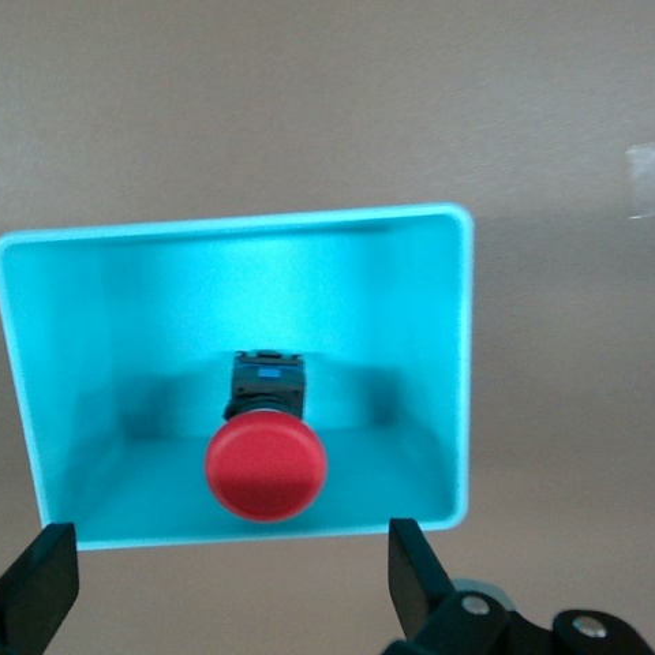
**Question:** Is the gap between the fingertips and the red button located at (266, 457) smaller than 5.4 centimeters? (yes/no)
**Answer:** Yes.

